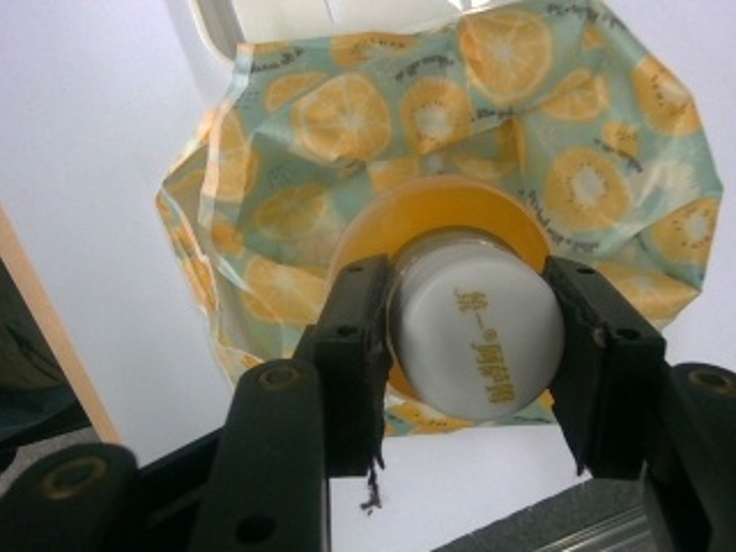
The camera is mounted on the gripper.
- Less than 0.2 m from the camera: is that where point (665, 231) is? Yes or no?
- no
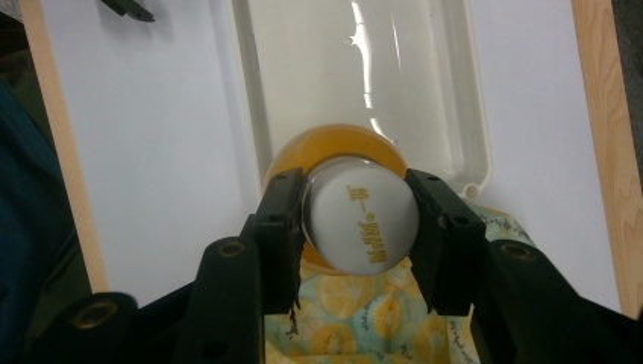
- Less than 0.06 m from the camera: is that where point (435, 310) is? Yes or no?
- no
